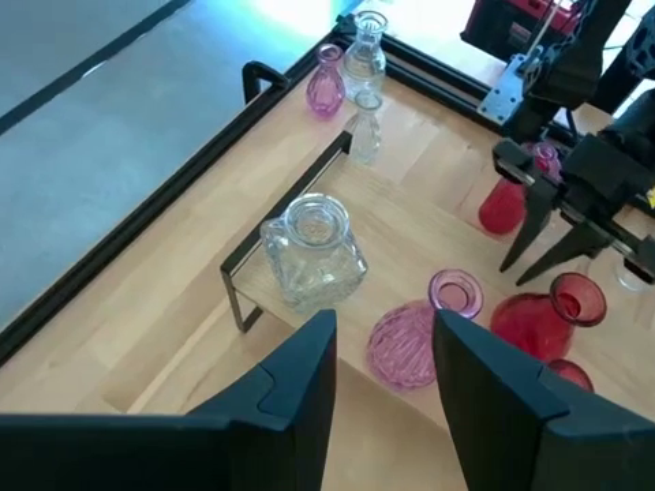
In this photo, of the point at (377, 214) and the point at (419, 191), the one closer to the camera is the point at (377, 214).
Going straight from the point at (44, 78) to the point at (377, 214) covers 72.4 inches.
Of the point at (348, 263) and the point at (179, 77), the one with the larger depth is the point at (179, 77).
